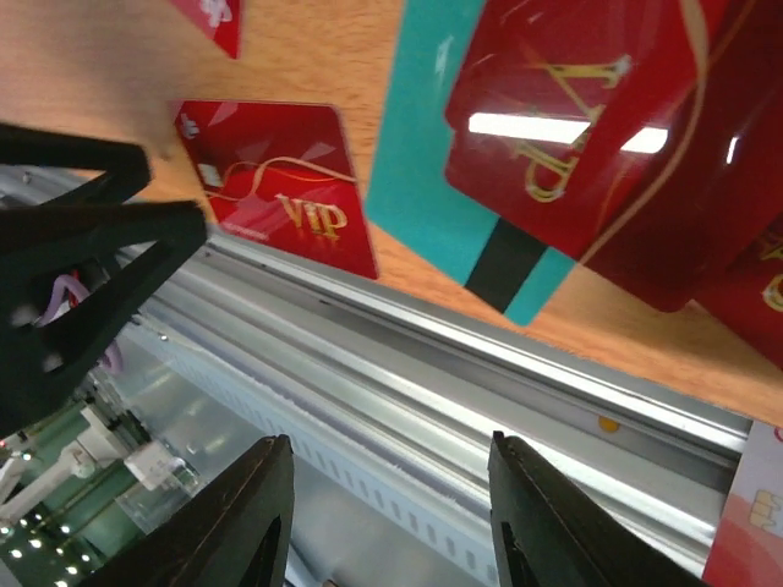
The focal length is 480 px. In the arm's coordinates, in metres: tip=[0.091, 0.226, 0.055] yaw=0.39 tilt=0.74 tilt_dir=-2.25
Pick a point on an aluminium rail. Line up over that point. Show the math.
Aluminium rail: pixel (489, 367)
Where the gripper would land: (510, 318)
Gap right in the image ~ -0.008 m
Gap up in the image ~ -0.045 m
Image right, in the arm's axes = (cos(yaw), sin(yaw)) = (cos(0.39), sin(0.39)) = (0.925, 0.380)
Image up, in the arm's axes = (-sin(yaw), cos(yaw)) = (-0.380, 0.925)
Move = gap right * image right + gap up * image up = -0.008 * (0.925, 0.380) + (-0.045) * (-0.380, 0.925) = (0.010, -0.045) m
Target = tip + move = (0.091, 0.226) + (0.010, -0.045) = (0.101, 0.181) m
Length of the move = sqrt(0.010**2 + (-0.045)**2) = 0.046 m
Lined up already (within 0.02 m)? 0.046 >= 0.02, so no
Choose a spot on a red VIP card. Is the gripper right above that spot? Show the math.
Red VIP card: pixel (587, 135)
Where the gripper would land: (510, 318)
Gap right in the image ~ 0.006 m
Gap up in the image ~ 0.052 m
Image right, in the arm's axes = (cos(yaw), sin(yaw)) = (cos(0.39), sin(0.39)) = (0.925, 0.380)
Image up, in the arm's axes = (-sin(yaw), cos(yaw)) = (-0.380, 0.925)
Move = gap right * image right + gap up * image up = 0.006 * (0.925, 0.380) + 0.052 * (-0.380, 0.925) = (-0.014, 0.050) m
Target = tip + move = (0.091, 0.226) + (-0.014, 0.050) = (0.077, 0.276) m
Length of the move = sqrt((-0.014)**2 + 0.050**2) = 0.052 m
Lined up (within 0.02 m)? 0.052 >= 0.02, so no
